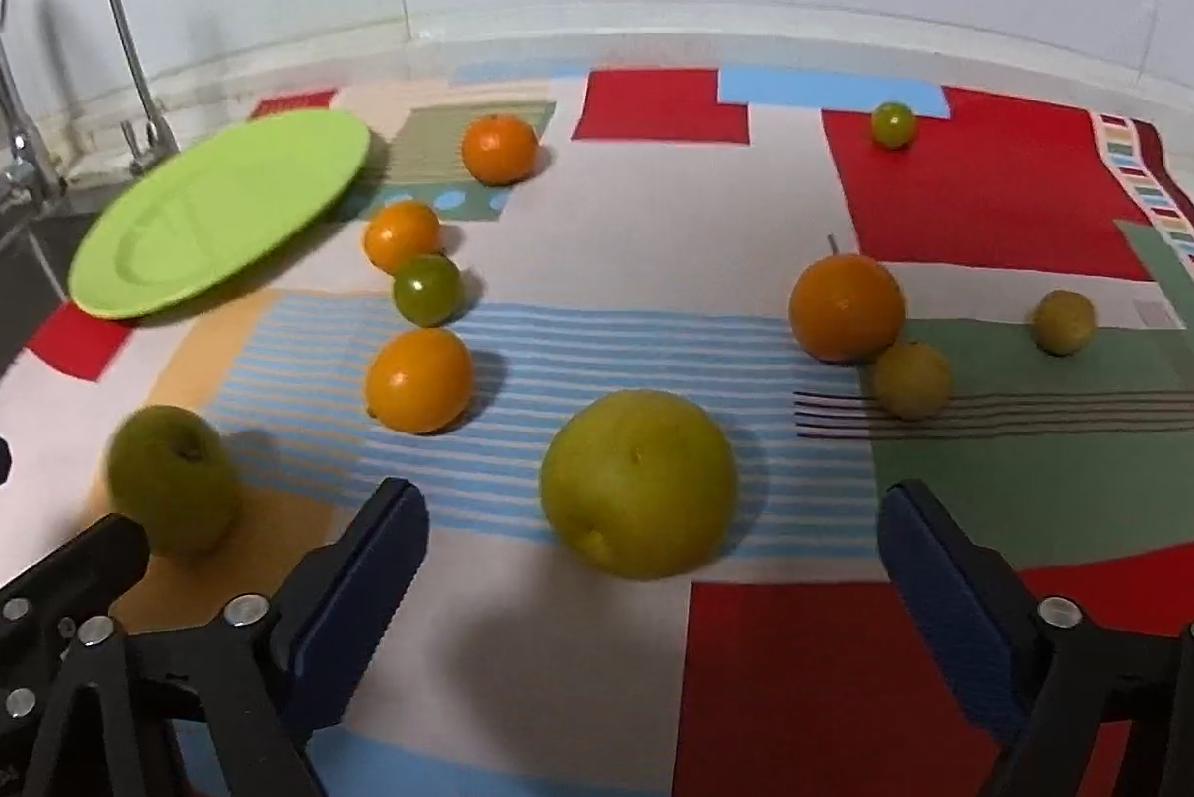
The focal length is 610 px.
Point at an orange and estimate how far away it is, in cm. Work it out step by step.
Location: (848, 303)
Endpoints: (788, 308), (906, 308)
Apparent span = 906 - 788 = 118 px
Physical span ≈ 4.0 cm
Depth = focal length · physical span / apparent span = 610 · 4.0 / 118 = 20.7 cm
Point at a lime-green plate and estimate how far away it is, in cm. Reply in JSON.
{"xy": [247, 188], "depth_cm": 32.1}
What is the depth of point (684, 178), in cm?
31.0
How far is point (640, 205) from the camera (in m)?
0.29
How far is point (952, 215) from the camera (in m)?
0.28
